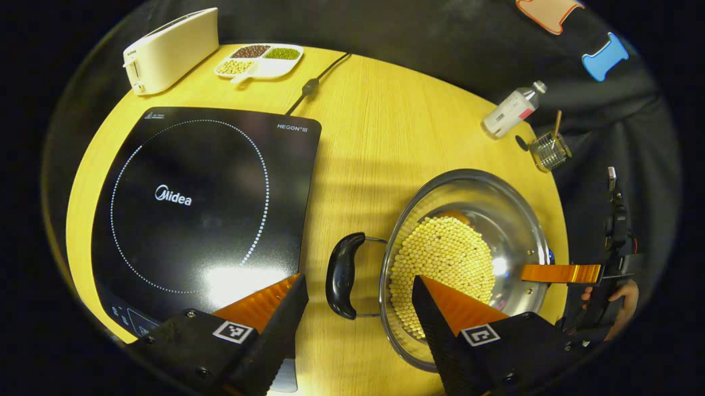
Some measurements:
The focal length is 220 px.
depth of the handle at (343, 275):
163 millimetres
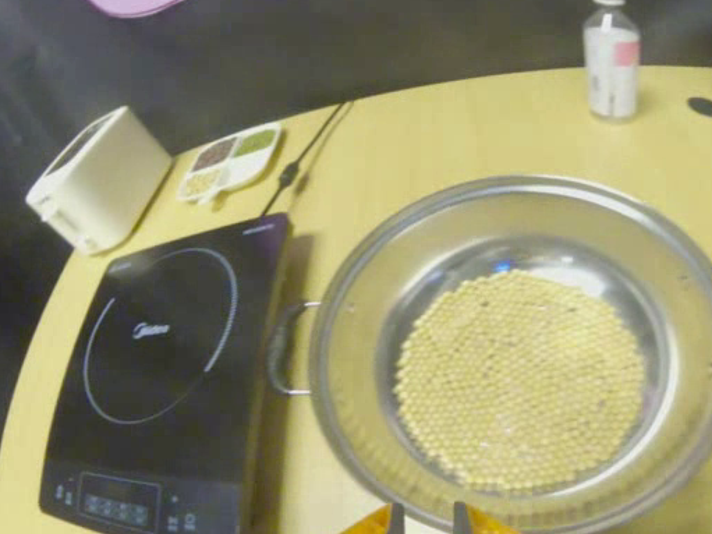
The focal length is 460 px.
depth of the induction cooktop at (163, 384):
347 millimetres
